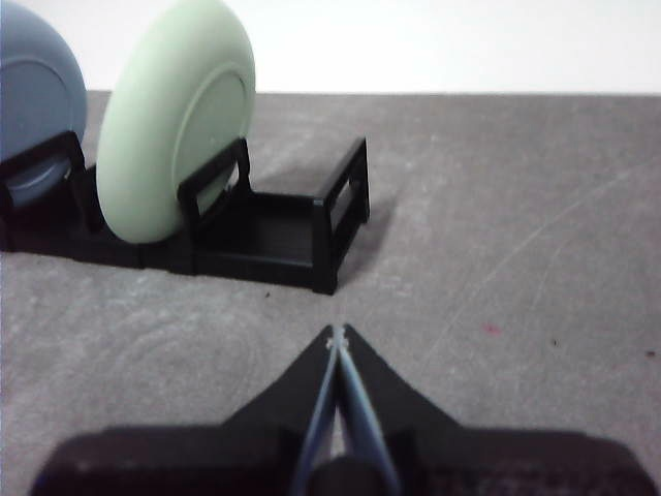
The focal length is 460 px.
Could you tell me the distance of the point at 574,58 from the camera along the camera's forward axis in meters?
0.678

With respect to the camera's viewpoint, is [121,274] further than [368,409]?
Yes

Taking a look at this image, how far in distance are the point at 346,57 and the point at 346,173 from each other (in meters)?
0.481

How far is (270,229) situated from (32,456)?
0.769ft

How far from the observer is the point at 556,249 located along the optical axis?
370 mm

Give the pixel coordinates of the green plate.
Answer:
(170, 128)

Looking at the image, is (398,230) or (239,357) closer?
(239,357)

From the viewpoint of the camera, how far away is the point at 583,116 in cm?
60.9

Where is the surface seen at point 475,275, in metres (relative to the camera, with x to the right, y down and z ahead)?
(0.103, 0.022, 0.352)

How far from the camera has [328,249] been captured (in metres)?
0.327

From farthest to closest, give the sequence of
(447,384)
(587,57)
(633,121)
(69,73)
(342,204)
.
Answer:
1. (587,57)
2. (633,121)
3. (69,73)
4. (342,204)
5. (447,384)

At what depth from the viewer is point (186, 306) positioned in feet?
1.131

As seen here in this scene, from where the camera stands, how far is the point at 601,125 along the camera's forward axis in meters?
0.580

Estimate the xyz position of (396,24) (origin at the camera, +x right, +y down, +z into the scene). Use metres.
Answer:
(0.088, -0.341, 0.718)

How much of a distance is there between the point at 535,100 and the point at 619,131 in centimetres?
15.0

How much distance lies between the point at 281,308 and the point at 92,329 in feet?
0.436

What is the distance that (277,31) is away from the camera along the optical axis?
769 mm

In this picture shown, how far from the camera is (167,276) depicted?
37.9cm
